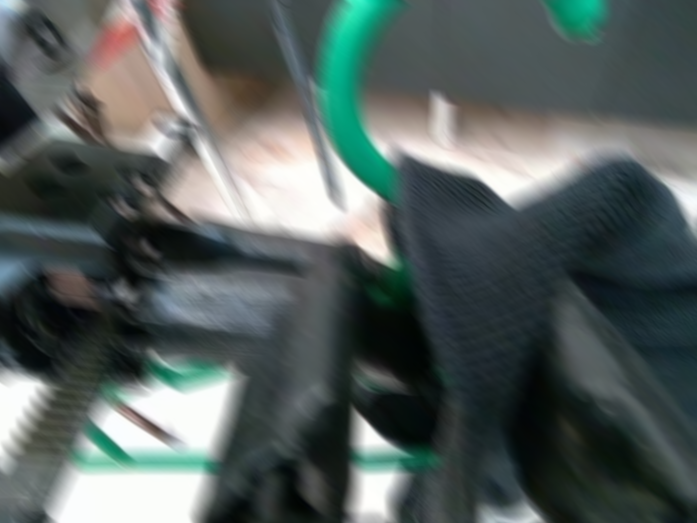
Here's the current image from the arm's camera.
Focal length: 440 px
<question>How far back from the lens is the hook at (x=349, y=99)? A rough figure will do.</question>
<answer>8 cm</answer>
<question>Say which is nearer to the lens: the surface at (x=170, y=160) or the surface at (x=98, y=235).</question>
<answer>the surface at (x=98, y=235)</answer>
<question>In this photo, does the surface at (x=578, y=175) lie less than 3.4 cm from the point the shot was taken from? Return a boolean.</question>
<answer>false</answer>
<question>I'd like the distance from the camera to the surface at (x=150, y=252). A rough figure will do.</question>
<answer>12 cm</answer>
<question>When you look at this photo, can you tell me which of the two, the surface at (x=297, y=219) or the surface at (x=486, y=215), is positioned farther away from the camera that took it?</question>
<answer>the surface at (x=297, y=219)</answer>
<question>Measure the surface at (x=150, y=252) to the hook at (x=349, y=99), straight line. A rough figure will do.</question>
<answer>7 cm</answer>
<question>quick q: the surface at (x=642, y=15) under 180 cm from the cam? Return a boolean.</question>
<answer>true</answer>
